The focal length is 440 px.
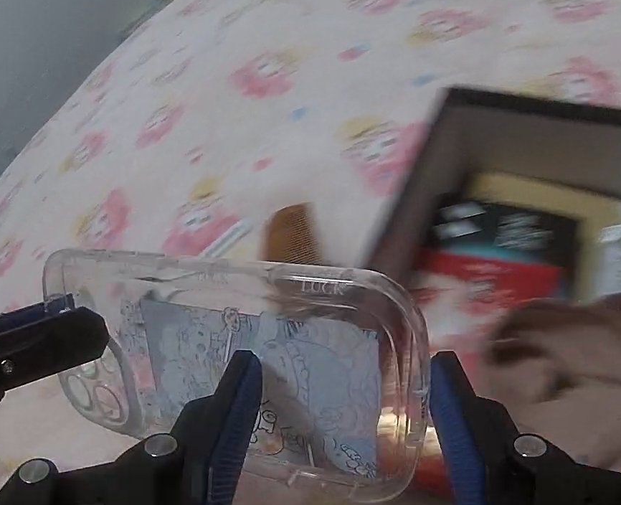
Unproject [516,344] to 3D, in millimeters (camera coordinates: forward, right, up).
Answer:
(205, 104, -48)

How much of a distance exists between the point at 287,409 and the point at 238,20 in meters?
0.625

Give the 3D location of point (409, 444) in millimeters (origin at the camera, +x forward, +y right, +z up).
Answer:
(114, 27, -54)

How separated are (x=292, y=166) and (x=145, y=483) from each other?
384mm

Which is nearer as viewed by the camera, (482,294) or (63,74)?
(482,294)

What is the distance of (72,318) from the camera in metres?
0.136

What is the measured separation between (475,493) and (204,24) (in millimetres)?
907

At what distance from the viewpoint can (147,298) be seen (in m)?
0.147

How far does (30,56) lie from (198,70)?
162.7 centimetres

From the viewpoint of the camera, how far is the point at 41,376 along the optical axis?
12.6 centimetres

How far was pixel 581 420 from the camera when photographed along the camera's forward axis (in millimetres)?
178

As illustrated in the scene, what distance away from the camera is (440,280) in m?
0.262

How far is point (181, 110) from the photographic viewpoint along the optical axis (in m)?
0.550

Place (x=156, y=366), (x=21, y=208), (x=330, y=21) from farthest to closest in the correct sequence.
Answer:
(x=21, y=208) → (x=330, y=21) → (x=156, y=366)

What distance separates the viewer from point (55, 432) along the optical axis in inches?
14.24

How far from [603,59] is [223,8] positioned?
2.400ft

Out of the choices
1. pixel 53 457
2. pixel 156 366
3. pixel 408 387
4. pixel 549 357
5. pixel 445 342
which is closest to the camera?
pixel 408 387

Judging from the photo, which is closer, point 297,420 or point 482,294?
point 297,420

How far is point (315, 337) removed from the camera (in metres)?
0.119

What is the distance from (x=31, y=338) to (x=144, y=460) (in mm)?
80

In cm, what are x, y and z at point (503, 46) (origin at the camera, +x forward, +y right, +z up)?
(40.8, 20.5, 22.2)

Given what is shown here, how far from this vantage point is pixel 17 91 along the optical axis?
159.7 cm

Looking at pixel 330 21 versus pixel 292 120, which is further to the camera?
pixel 330 21
